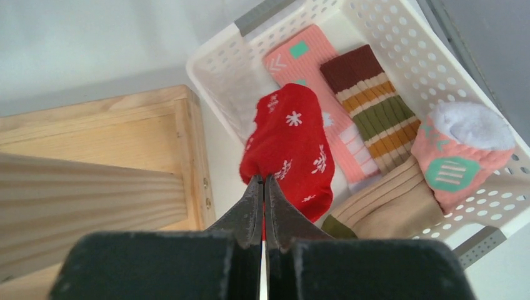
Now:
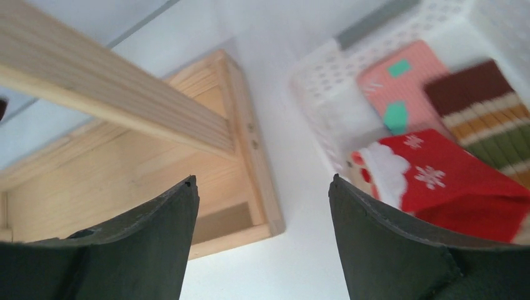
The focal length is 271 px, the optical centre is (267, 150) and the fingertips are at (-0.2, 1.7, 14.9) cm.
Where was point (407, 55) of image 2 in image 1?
[305, 38]
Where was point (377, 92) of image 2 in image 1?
[282, 72]
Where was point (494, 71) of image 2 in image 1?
[369, 53]
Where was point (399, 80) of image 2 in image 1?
[299, 61]
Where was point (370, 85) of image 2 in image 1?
[275, 65]
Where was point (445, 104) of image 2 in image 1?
[338, 82]
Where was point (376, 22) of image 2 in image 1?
[270, 9]
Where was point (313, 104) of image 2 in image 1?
[219, 87]
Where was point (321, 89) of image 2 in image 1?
[227, 73]
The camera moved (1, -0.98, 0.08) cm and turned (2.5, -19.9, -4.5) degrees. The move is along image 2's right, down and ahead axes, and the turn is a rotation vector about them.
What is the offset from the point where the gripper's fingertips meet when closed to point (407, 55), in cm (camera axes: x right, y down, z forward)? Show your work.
In image 1: (305, 38)
Lens distortion: small, but the point shifts too little to triangulate reliably
Depth ≈ 28.7 cm
Right of the camera ≈ 15.1 cm
Down from the camera ≈ -10.1 cm
Offset = (right, down, depth) - fingertips = (15.1, -10.1, 28.7) - (-0.2, 1.7, 14.9) = (15.3, -11.8, 13.8) cm
Would closing now pinch that exact spot? no
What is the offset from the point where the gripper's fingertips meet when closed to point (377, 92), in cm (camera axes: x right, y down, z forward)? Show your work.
In image 1: (282, 72)
Lens distortion: small, but the point shifts too little to triangulate reliably
Depth ≈ 29.3 cm
Right of the camera ≈ 12.1 cm
Down from the camera ≈ -6.3 cm
Offset = (right, down, depth) - fingertips = (12.1, -6.3, 29.3) - (-0.2, 1.7, 14.9) = (12.3, -8.0, 14.4) cm
Would closing now pinch that exact spot? no
